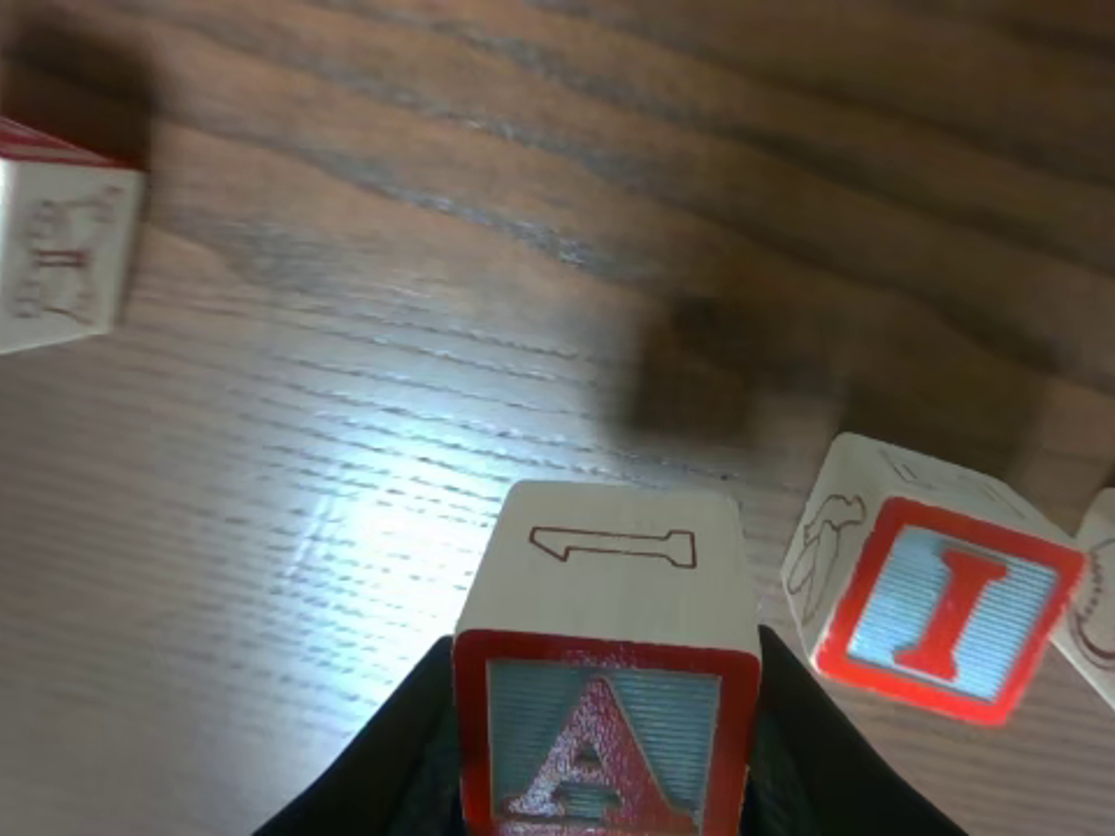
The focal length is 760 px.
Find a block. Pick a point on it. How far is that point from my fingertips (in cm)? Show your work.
Where the fingertips would meet: pixel (588, 691), depth: about 9.5 cm
Block: pixel (605, 642), depth: about 7.1 cm
Forward = object depth - fingertip depth = 7.1 - 9.5 = -2.4 cm
Right of the fingertips: about 0.2 cm
Down from the fingertips: about -1.3 cm
Straight-line distance = sqrt(forward^2 + right^2 + down^2) = sqrt((-2.4)^2 + 0.2^2 + (-1.3)^2) = 2.7 cm
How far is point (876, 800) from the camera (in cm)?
5.9
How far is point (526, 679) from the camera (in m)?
0.073
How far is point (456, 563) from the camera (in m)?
0.143
